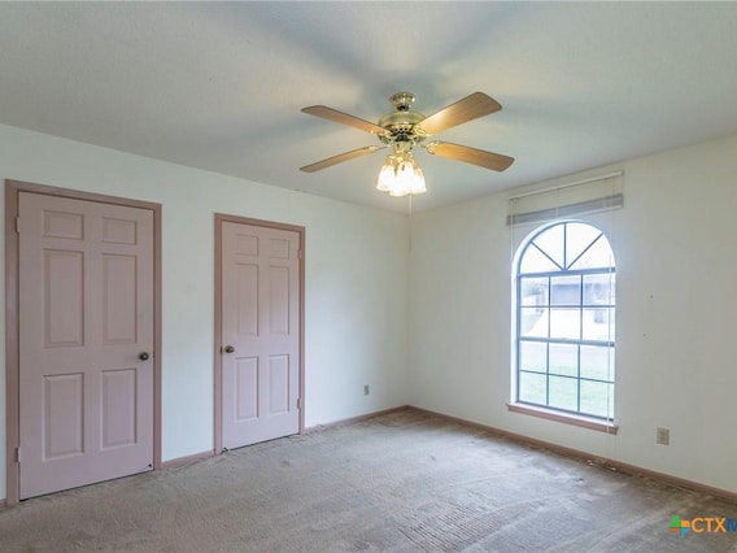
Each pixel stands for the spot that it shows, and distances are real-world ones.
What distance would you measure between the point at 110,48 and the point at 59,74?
45cm

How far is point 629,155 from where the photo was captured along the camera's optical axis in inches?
130

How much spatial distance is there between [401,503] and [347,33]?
8.99 ft

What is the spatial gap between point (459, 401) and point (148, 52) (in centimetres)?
416

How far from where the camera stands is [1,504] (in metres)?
2.68

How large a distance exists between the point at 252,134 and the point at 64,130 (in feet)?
4.08

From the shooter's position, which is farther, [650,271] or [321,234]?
[321,234]

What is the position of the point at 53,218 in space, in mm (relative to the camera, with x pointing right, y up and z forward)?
(-2176, 399, 2932)

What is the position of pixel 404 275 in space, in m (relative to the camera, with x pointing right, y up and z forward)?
(0.45, 0.01, 5.40)

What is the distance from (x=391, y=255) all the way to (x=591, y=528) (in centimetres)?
339

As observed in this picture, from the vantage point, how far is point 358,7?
1.64 metres

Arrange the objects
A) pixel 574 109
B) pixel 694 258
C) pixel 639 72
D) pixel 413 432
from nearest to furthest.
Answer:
pixel 639 72, pixel 574 109, pixel 694 258, pixel 413 432

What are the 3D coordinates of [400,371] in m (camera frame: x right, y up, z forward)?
(0.39, -1.18, 5.29)

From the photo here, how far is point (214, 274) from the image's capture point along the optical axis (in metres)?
3.72

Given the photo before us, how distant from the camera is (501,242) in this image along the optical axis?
14.2 ft

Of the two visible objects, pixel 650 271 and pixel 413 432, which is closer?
pixel 650 271

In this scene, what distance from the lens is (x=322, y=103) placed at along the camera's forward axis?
2.41 meters

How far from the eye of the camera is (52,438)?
2884 millimetres

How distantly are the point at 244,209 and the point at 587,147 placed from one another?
113 inches

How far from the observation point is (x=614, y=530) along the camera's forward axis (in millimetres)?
2508

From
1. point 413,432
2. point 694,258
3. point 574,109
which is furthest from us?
point 413,432

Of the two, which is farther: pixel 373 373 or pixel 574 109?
pixel 373 373

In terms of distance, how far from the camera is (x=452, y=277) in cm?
482
